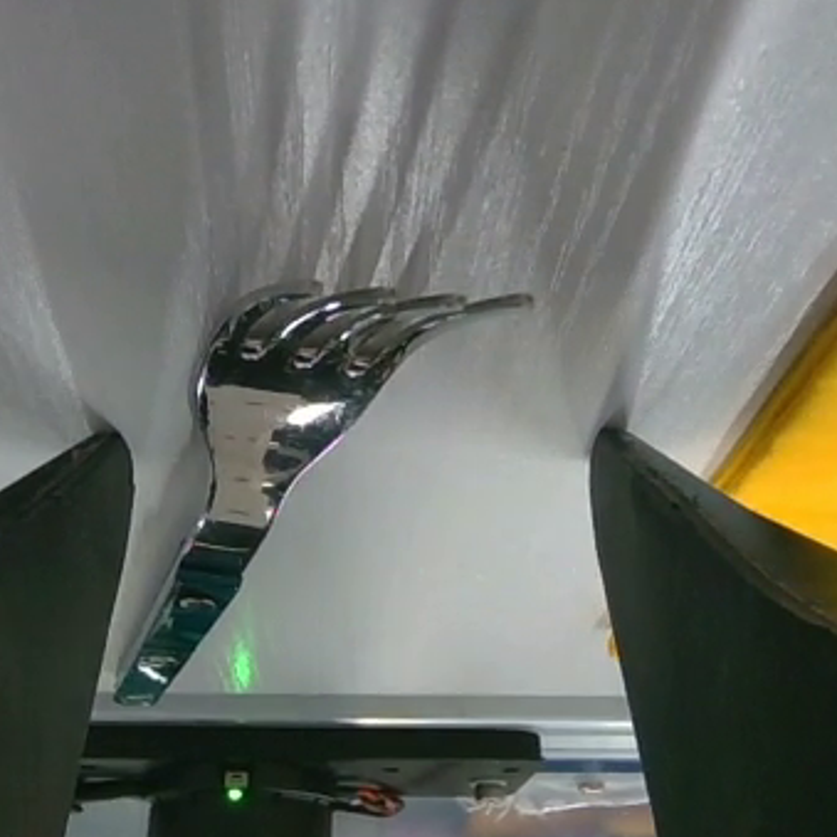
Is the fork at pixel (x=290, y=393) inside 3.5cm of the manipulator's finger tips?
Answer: Yes.
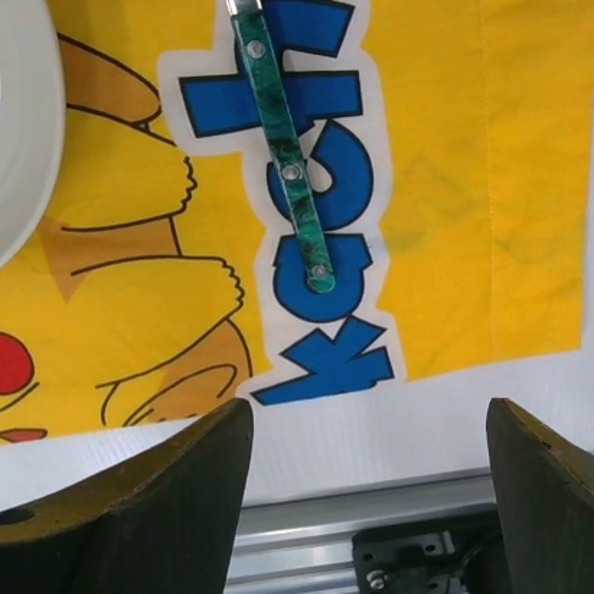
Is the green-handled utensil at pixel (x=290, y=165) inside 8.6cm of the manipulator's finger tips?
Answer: No.
